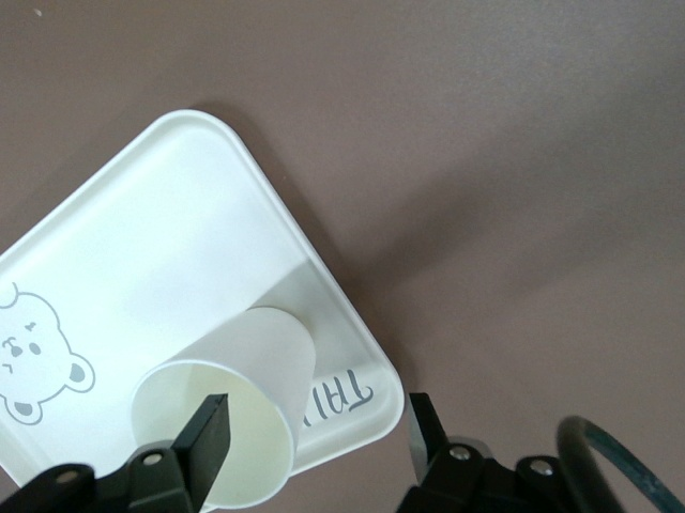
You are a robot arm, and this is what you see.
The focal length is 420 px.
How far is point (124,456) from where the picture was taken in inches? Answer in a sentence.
It's roughly 12.1 in from the lens.
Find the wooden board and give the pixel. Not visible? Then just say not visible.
not visible
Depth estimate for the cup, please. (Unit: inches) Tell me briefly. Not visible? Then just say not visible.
About 6.6 in from the camera.
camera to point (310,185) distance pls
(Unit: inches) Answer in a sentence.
That's 9.0 in.
